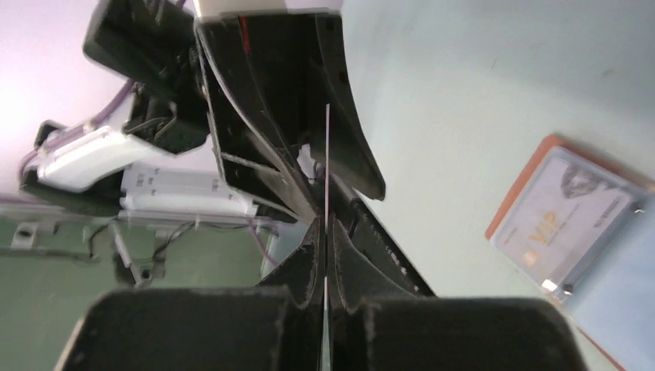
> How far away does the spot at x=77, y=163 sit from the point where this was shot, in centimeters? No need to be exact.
roughly 37 cm
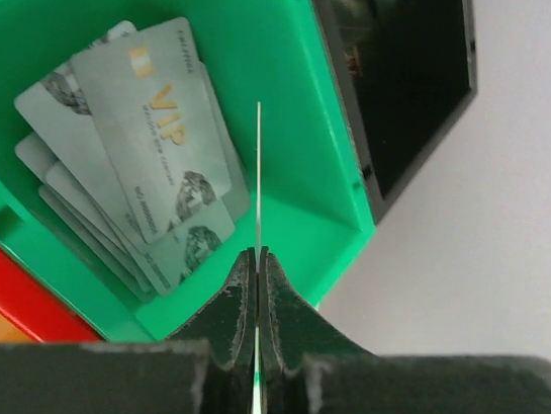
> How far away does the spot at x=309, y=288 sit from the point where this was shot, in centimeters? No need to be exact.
roughly 20 cm
